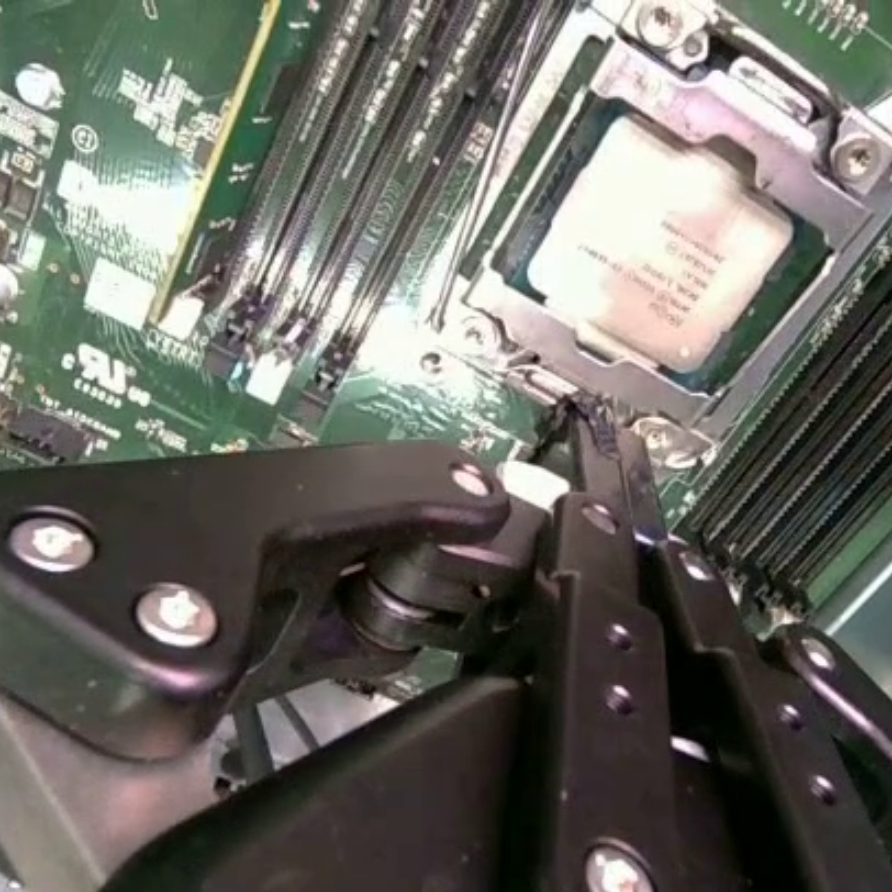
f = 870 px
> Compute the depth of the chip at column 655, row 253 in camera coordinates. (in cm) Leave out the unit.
18
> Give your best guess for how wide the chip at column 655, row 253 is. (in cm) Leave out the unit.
4
